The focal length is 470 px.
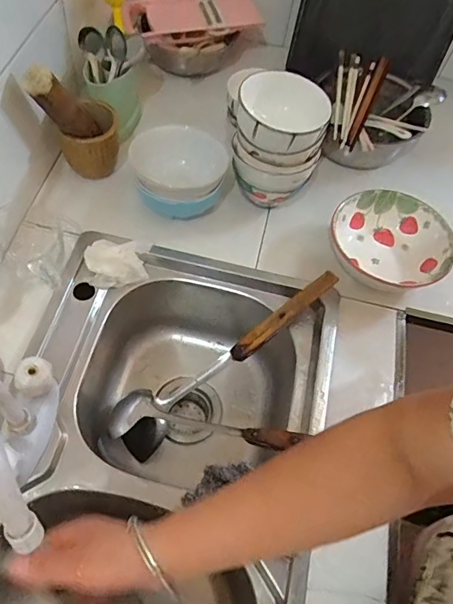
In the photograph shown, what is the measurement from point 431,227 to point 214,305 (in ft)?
1.125

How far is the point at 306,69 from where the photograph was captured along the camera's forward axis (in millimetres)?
1124

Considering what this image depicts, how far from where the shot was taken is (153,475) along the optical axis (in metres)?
0.692

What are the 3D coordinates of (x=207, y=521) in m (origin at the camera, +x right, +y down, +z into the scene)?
(-0.015, 0.175, 0.366)

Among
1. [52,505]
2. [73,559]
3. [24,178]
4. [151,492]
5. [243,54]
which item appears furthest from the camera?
[243,54]

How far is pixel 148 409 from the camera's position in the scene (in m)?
0.667

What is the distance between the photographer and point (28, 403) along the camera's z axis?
0.534 m

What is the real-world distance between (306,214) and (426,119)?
26.3 cm

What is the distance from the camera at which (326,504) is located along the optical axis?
36.3cm

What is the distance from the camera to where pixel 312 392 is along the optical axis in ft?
2.052

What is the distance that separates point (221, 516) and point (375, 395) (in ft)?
1.147

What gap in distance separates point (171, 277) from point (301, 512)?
0.413 metres

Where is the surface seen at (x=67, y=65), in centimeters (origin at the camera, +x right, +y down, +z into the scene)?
(-25.2, -37.2, 73.4)

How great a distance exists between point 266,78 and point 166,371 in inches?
18.32

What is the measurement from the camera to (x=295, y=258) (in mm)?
717

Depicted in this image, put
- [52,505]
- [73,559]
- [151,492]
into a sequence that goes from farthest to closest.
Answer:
[52,505]
[151,492]
[73,559]

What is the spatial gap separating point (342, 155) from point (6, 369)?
2.051ft

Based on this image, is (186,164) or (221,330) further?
(221,330)

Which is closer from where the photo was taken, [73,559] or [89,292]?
[73,559]

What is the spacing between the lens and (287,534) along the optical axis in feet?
1.198

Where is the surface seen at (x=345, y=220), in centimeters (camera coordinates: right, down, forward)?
(17.7, -12.2, 72.7)

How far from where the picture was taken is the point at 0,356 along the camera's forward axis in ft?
1.962

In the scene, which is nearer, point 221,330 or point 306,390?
point 306,390
